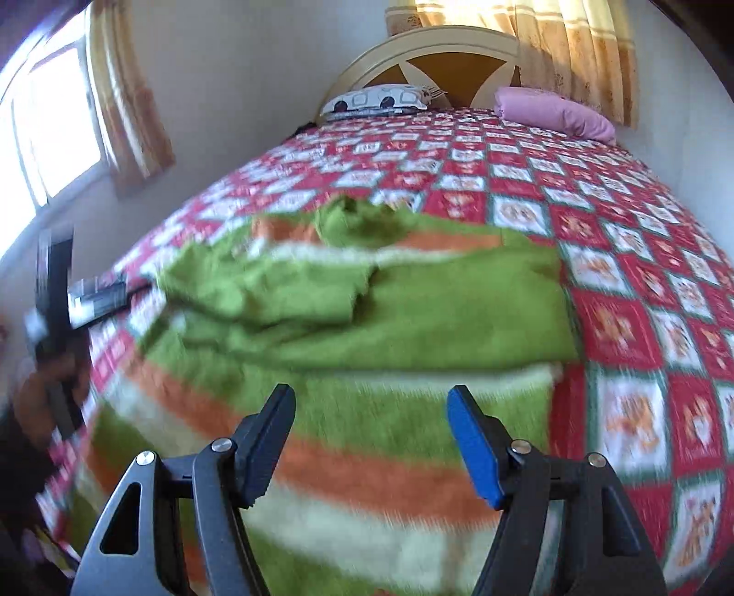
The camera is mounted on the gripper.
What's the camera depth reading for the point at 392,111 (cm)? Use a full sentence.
The point at 392,111 is at a depth of 107.1 centimeters.
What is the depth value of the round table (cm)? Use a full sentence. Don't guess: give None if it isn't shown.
None
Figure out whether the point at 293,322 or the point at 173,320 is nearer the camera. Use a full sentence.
Comparing how far the point at 173,320 and the point at 293,322 are from the camera, the nearer is the point at 293,322.
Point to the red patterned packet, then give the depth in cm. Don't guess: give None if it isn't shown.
None
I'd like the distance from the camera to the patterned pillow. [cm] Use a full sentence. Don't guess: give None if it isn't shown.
The patterned pillow has a depth from the camera of 107.3 centimeters.
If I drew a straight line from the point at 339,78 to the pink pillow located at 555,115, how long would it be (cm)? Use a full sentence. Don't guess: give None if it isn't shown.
The estimated distance from the pink pillow located at 555,115 to the point at 339,78 is 129.2 centimeters.
